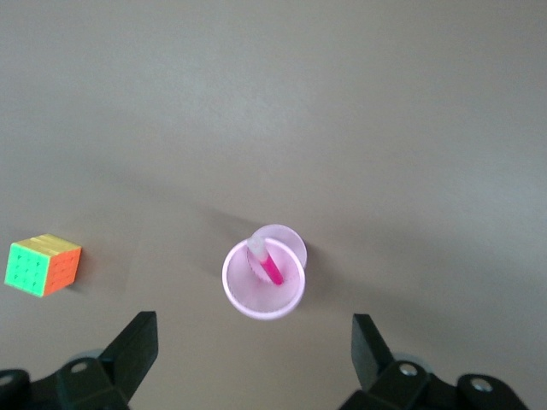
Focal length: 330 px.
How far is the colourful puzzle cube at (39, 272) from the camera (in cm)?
46.6
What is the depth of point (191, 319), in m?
0.477
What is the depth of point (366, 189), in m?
0.418
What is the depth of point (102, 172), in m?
0.470
